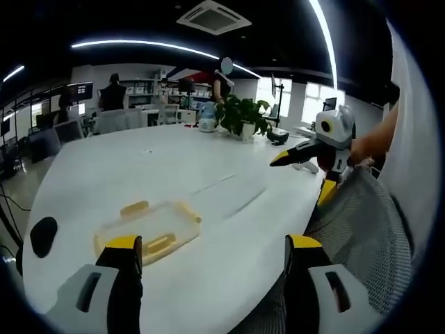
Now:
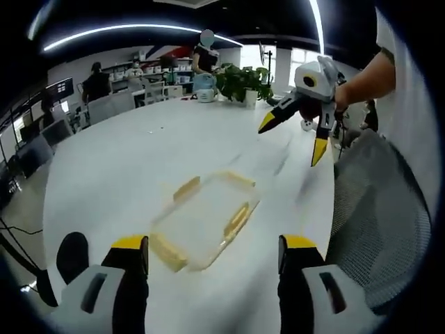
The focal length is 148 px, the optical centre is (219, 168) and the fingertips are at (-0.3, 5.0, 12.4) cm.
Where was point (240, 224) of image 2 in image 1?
[163, 251]
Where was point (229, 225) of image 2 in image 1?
[144, 248]
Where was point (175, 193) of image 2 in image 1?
[122, 210]
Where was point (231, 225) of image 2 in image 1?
[146, 249]
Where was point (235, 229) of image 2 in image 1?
[154, 254]
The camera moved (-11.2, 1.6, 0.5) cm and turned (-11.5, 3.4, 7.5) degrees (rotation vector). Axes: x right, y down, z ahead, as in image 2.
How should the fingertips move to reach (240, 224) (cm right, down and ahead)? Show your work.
Match in image 1: (163, 251)
Lens distortion: too large to triangulate
Depth by eye ≈ 19.5 cm
Right of the camera ≈ 3.0 cm
Down from the camera ≈ 7.8 cm
Offset = (right, down, depth) − fingertips = (3.0, 7.8, 19.5) − (-0.3, 5.0, 12.4) = (3.3, 2.8, 7.1) cm
Between the fingers? no
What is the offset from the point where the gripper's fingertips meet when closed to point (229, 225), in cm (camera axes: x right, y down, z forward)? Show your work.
Match in image 1: (144, 248)
Lens distortion: too large to triangulate
Depth by eye ≈ 17.6 cm
Right of the camera ≈ 1.3 cm
Down from the camera ≈ 7.2 cm
Offset = (right, down, depth) − fingertips = (1.3, 7.2, 17.6) − (-0.3, 5.0, 12.4) = (1.6, 2.2, 5.2) cm
Between the fingers? no
